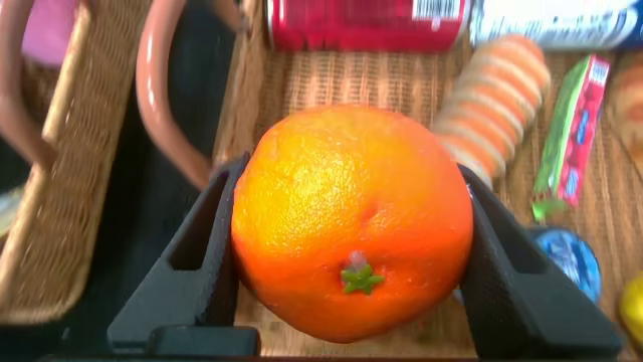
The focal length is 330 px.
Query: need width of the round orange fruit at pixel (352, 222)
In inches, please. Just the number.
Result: 2.7
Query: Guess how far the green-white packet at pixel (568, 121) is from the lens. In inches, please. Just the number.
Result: 9.6
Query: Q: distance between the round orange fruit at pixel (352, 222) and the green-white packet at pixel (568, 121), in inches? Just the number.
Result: 9.9
